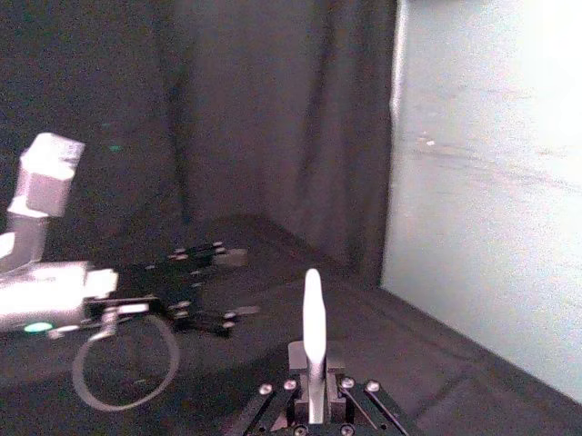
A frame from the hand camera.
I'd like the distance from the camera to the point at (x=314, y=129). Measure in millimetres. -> Estimated at 826 millimetres.
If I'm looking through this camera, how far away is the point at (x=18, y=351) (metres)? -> Depth: 0.423 metres.
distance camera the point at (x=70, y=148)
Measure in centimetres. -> The camera is 24.0 centimetres from the point at (x=70, y=148).
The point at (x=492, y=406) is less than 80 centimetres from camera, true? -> Yes
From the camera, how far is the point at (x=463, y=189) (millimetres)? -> 732 millimetres.
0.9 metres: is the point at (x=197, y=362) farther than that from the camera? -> No
